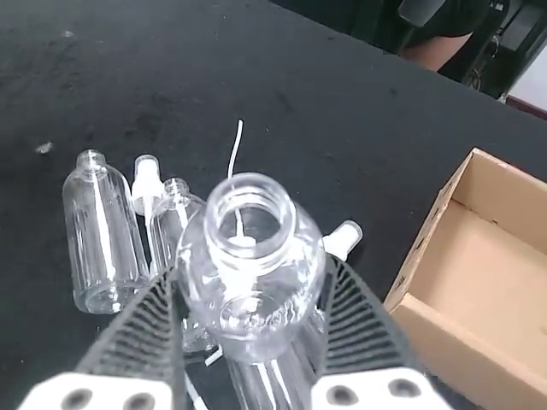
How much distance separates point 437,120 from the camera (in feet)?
1.139

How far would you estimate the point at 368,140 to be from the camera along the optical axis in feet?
1.071

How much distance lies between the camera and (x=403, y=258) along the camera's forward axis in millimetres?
271

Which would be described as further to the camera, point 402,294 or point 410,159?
point 410,159

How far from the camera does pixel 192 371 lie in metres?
0.214

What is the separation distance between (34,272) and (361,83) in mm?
302

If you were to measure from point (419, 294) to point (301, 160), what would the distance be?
129 mm

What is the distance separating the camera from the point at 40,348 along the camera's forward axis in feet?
0.703

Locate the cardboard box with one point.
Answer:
[427, 256]

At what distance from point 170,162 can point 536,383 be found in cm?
25.5

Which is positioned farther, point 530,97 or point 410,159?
point 530,97

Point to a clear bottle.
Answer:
(249, 256)

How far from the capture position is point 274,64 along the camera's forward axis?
36.4 centimetres

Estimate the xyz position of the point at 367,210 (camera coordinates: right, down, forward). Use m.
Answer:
(0.074, 0.008, 0.289)

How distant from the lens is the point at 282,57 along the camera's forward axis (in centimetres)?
37.1

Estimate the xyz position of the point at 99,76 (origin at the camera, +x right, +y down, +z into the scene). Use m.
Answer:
(-0.144, -0.105, 0.333)

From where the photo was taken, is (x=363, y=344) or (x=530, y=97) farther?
(x=530, y=97)

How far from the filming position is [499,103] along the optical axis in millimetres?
367

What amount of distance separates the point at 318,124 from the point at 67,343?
0.786 feet
